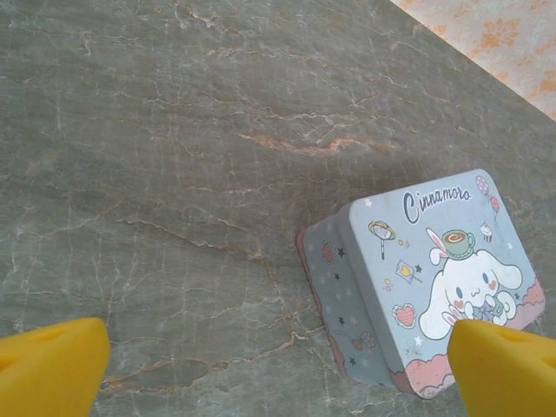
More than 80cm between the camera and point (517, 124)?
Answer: nope
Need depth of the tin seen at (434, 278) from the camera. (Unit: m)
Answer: It's about 0.234m away.
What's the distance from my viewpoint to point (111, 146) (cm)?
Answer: I'd say 24.0cm.
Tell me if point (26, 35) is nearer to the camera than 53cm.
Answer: yep
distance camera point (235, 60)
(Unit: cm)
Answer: It's roughly 31.4cm from the lens.
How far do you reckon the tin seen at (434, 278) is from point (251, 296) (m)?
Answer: Estimated: 0.130m.
